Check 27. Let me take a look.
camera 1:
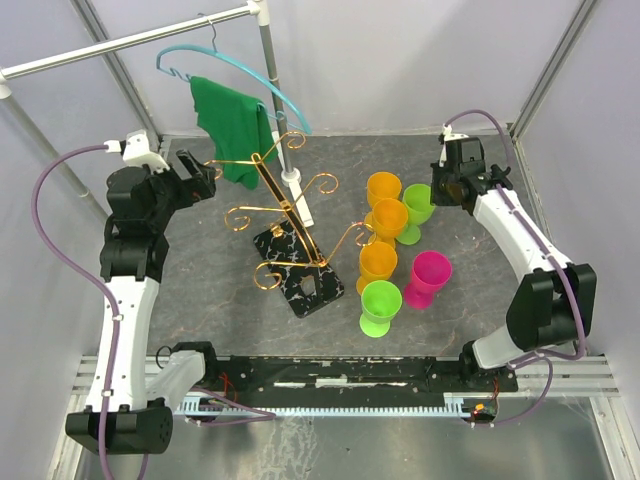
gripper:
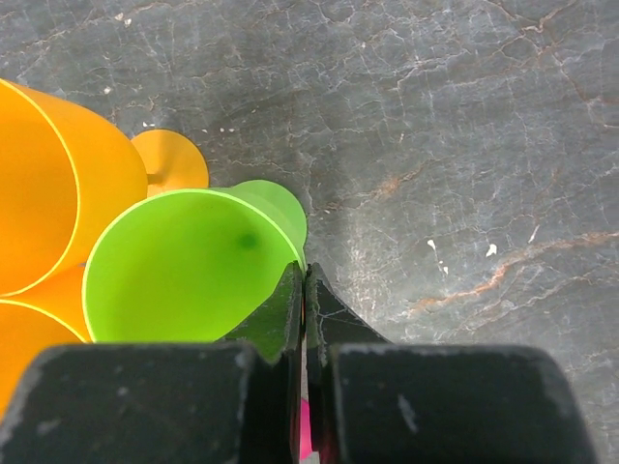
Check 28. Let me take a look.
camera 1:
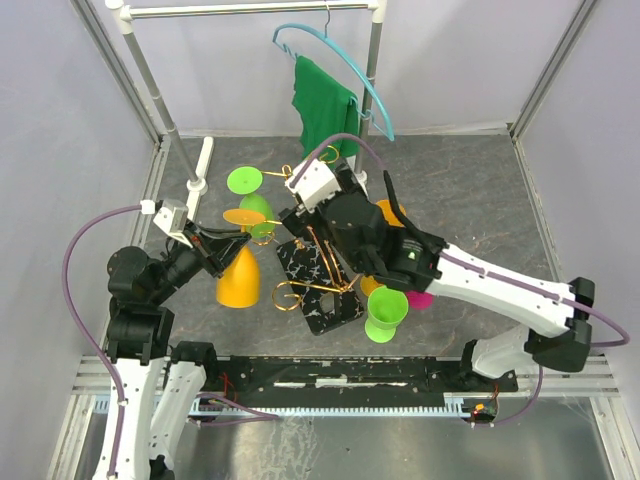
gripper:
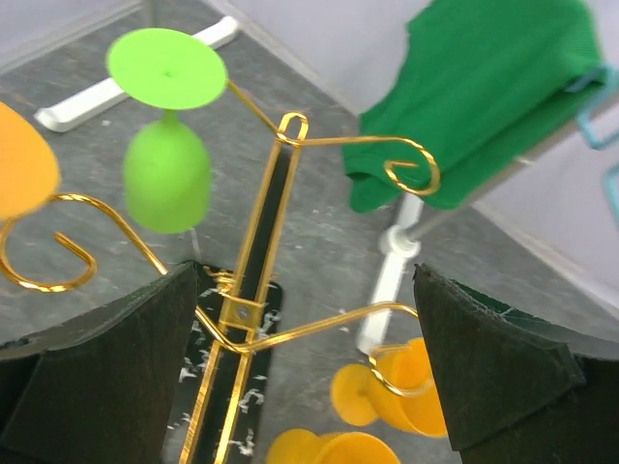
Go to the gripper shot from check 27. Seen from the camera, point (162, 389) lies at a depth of 3.2 cm.
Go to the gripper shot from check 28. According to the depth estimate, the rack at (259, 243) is 23.2 cm from the camera.
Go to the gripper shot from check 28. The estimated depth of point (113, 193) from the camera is 50.3 cm.
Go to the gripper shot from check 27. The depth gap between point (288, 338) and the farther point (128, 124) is 21.2 cm.
